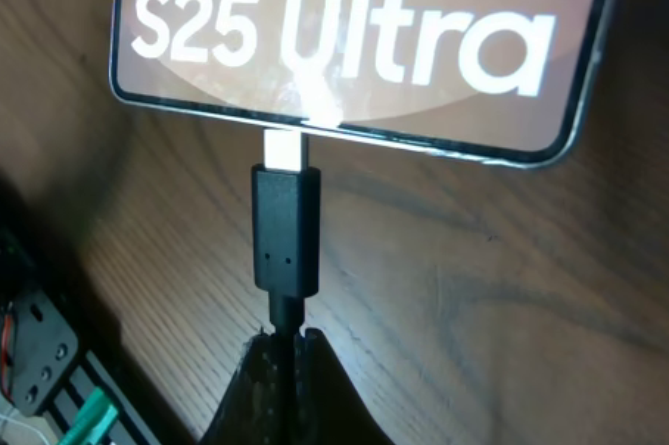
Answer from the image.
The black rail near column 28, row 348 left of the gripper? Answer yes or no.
Yes.
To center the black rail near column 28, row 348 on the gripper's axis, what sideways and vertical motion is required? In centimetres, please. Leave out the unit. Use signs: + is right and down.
-16.2, 14.8
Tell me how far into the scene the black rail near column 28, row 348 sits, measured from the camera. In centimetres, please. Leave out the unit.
31.2
